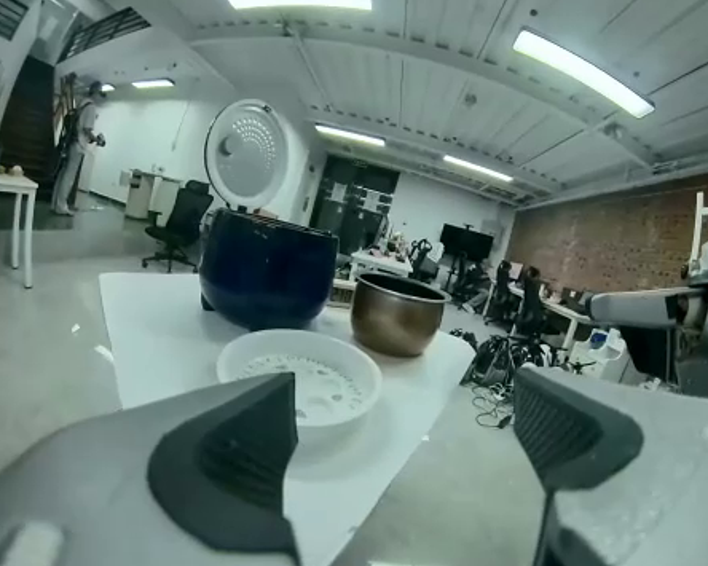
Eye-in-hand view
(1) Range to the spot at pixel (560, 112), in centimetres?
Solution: 142.5 cm
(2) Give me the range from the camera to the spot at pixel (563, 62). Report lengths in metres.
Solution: 0.790 m
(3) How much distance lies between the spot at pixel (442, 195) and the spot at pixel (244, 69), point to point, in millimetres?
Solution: 3938 mm
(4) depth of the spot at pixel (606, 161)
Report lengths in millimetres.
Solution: 1791 mm
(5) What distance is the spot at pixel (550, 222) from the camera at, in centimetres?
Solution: 332.1 cm
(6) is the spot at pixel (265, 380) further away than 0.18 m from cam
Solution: no
